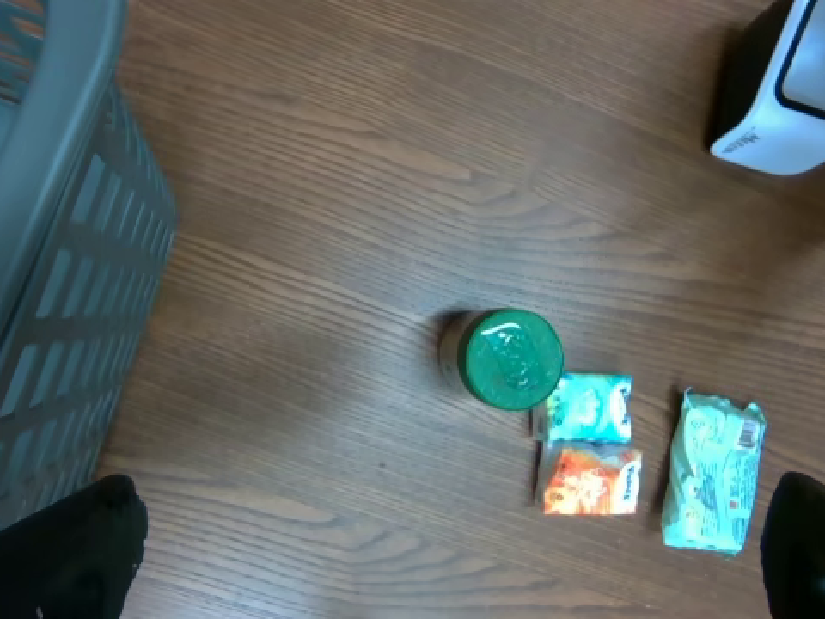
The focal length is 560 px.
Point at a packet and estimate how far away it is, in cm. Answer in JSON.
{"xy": [721, 429], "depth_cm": 44.5}
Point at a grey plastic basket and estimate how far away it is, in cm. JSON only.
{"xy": [23, 215], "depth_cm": 13.4}
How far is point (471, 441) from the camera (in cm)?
43.6
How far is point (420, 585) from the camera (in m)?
0.427
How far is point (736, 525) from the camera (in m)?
0.437
